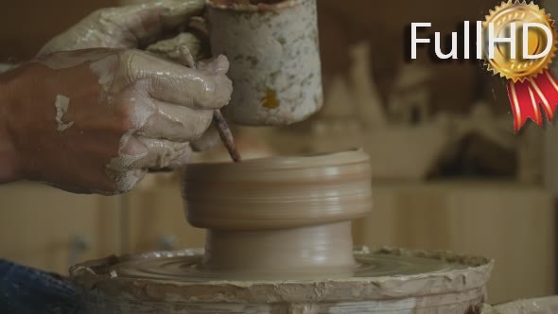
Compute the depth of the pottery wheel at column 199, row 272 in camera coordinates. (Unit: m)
0.935 meters.
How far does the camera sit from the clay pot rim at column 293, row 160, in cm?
91.5 centimeters.
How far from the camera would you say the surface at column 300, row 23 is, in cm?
97.2 centimeters.
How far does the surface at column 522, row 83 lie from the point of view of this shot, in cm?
132.5 centimeters.
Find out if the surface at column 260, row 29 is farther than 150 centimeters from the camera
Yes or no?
No.
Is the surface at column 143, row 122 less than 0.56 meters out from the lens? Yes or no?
No.
